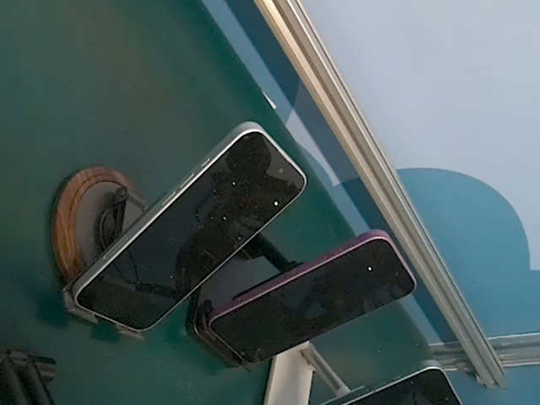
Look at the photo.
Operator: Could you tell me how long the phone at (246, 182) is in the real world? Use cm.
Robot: 14.5 centimeters
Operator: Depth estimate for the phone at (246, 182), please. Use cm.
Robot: 31.5 centimeters
